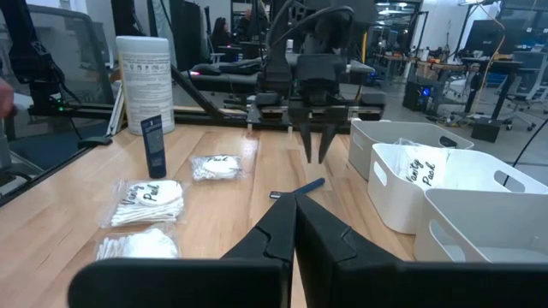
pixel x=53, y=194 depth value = 40 cm
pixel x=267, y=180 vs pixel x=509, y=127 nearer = Pixel x=267, y=180
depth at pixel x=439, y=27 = 425 cm
